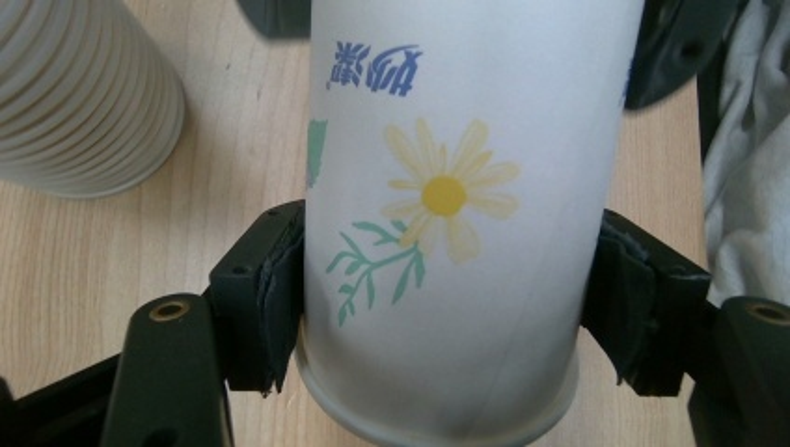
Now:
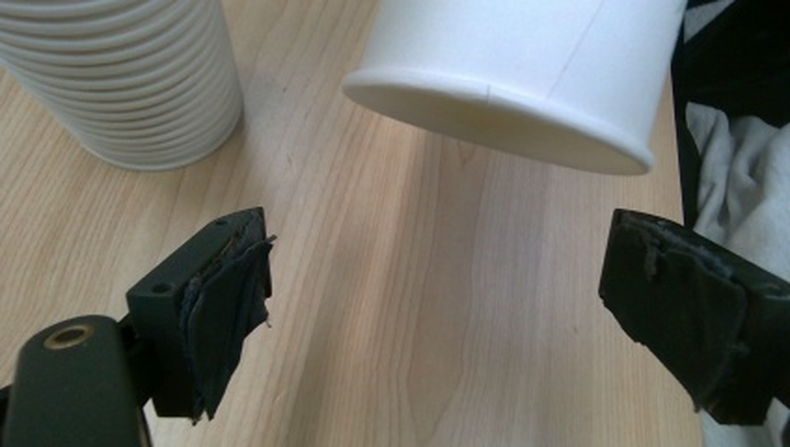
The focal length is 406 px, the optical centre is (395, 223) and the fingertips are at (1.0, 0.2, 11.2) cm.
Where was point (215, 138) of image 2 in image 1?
[164, 146]
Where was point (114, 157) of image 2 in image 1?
[61, 191]
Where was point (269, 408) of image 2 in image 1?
[283, 412]
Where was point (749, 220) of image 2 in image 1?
[776, 135]
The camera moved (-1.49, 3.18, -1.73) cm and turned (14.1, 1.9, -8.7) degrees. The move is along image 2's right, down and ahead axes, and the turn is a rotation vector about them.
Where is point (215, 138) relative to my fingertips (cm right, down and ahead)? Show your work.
Same point in image 1: (164, 146)
Lens distortion: small
With the camera's turn undone = (164, 146) rotated by (-14.1, -1.9, 8.7) degrees = (159, 211)
Parallax in y = 211 - 138 = 73 px
Pixels from centre = 211 - 223 = -12 px
Depth = (focal length * move down - pixels from centre * move ahead) / parallax = (406 * 3.18 - (-12) * (-1.73)) / 73 = (1291.08 - 20.76) / 73 = 1270.32 / 73 = 17.4 cm
Right of the camera = (x - centre x) * depth / focal length = (215 - 395) * 17.4 / 406 = -7.7 cm
Down from the camera = (y - centre y) * depth / focal length = (138 - 223) * 17.4 / 406 = -3.6 cm
From the fingertips = (right, down, depth) - fingertips = (-7.7, -3.6, 17.4) - (1.0, 0.2, 11.2) = (-8.7, -3.8, 6.2) cm
If I closed now, would that point be between the fingertips? no
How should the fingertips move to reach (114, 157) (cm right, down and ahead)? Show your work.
Same point in image 1: (61, 191)
Lens distortion: small
With the camera's turn undone = (61, 191) rotated by (-14.1, -1.9, 8.7) degrees = (41, 239)
Parallax in y = 239 - 157 = 82 px
Pixels from centre = 239 - 223 = 16 px
Depth = (focal length * move down - pixels from centre * move ahead) / parallax = (406 * 3.18 - 16 * (-1.73)) / 82 = (1291.08 - (-27.68)) / 82 = 1318.76 / 82 = 16.1 cm
Right of the camera: about -11.3 cm
Down from the camera: about -2.7 cm
From the fingertips = (right, down, depth) - fingertips = (-11.3, -2.7, 16.1) - (1.0, 0.2, 11.2) = (-12.3, -2.9, 4.9) cm
If I closed now, would that point be between the fingertips? no
